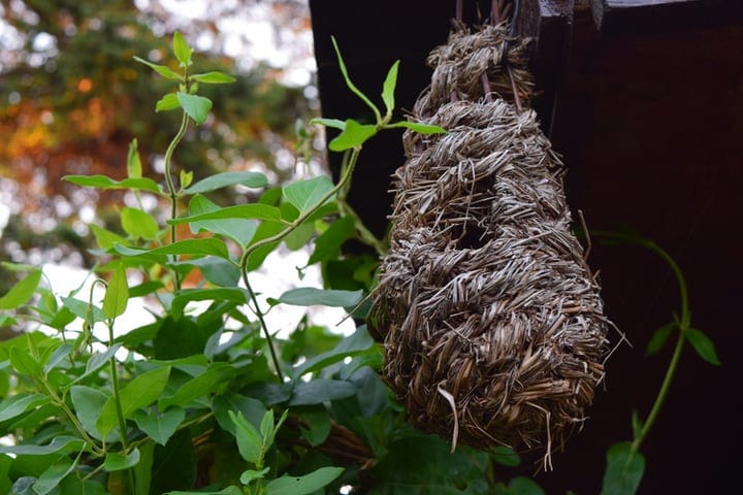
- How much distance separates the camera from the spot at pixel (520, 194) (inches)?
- Approximately 29.4 in.
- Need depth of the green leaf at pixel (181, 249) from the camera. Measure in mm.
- Approximately 761 mm.
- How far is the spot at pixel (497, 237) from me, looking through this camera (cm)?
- Approximately 73.1 cm.
